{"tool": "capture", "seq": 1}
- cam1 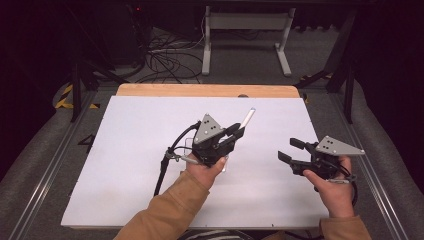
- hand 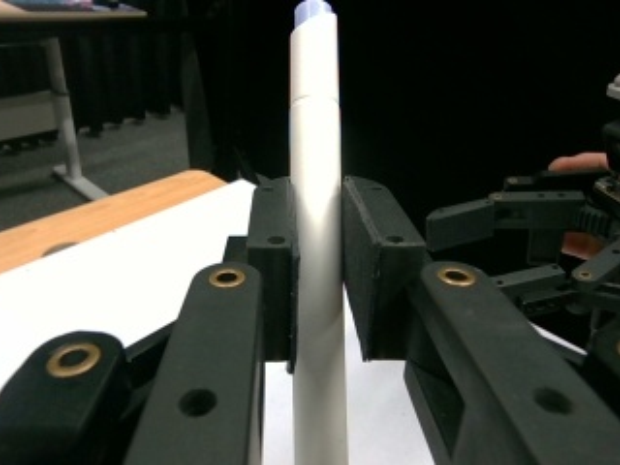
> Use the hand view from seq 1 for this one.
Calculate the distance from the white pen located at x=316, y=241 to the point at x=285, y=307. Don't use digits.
Two centimetres
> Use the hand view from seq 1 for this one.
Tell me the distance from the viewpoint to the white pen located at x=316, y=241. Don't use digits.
Ten centimetres
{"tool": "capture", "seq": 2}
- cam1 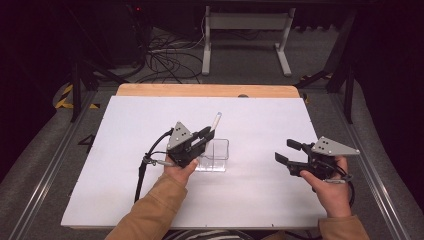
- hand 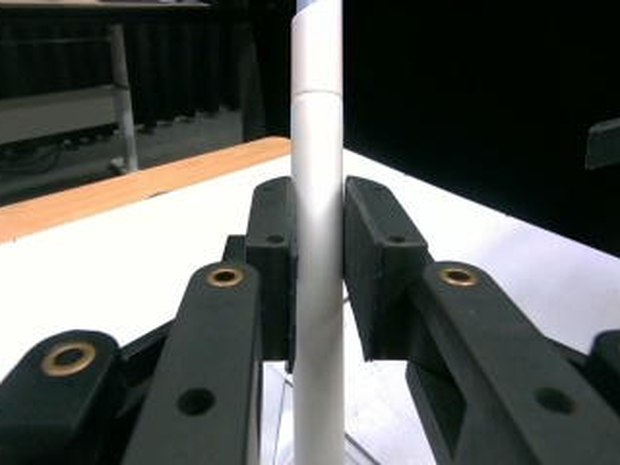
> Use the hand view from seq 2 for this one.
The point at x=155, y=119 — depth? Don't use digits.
Two hundred thirty-two centimetres
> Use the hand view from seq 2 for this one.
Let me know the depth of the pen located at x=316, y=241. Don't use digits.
Ten centimetres
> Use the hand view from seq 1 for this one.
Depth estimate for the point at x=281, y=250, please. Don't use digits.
Eight centimetres
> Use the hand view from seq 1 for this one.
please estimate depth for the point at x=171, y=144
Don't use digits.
Two hundred twenty-three centimetres
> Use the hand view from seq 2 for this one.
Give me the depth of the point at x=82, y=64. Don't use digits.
One hundred eighty-three centimetres
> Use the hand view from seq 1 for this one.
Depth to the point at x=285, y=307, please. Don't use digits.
Eight centimetres
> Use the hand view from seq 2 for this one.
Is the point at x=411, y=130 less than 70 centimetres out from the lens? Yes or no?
No
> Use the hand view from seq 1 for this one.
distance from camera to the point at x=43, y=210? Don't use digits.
One hundred fifty-eight centimetres
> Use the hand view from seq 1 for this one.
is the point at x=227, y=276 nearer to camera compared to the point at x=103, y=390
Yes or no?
No
